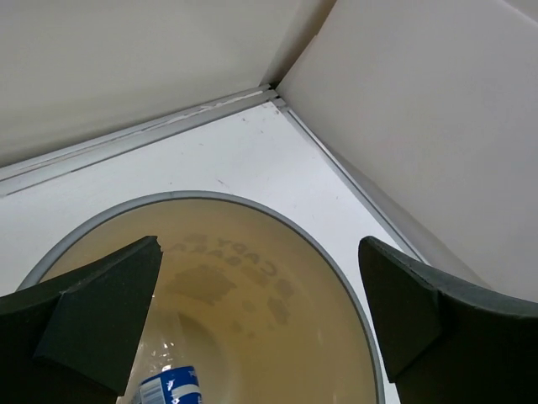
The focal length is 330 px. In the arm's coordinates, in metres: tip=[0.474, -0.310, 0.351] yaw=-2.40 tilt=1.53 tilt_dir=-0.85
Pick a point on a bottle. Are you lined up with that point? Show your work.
Bottle: at (163, 378)
Where the gripper would land if lowered vertically: (146, 367)
Error right in the image ≈ 0.009 m
Error up in the image ≈ -0.019 m
Image right, in the arm's axes = (cos(yaw), sin(yaw)) = (cos(-2.40), sin(-2.40)) = (-0.737, -0.675)
Image up, in the arm's axes = (-sin(yaw), cos(yaw)) = (0.675, -0.737)
Move = error right × image right + error up × image up = 0.009 × (-0.737, -0.675) + (-0.019) × (0.675, -0.737) = (-0.019, 0.008) m
Target = tip + move = (0.474, -0.310) + (-0.019, 0.008) = (0.455, -0.302) m
Distance to move = √((-0.019)² + 0.008²) = 0.021 m
Lined up (within 0.02 m)? 0.021 ≥ 0.02, so no
